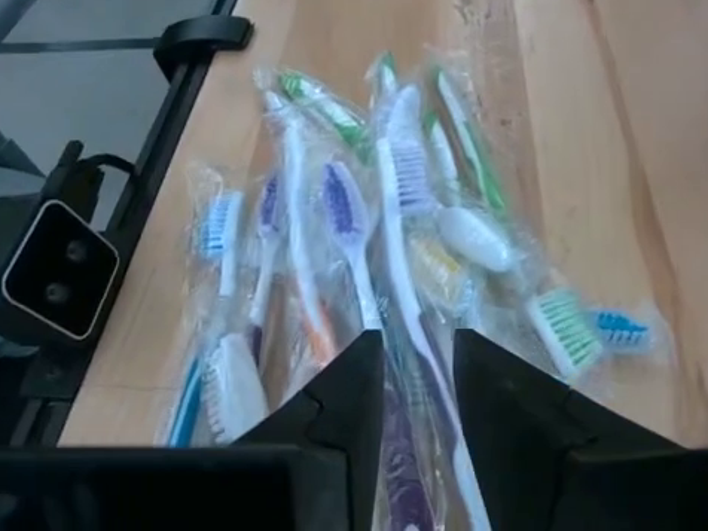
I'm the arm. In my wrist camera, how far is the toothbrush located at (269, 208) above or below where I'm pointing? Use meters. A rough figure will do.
0.01 m up
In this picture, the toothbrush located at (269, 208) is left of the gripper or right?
Left
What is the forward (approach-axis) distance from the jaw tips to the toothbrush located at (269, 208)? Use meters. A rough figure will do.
Around 0.08 m
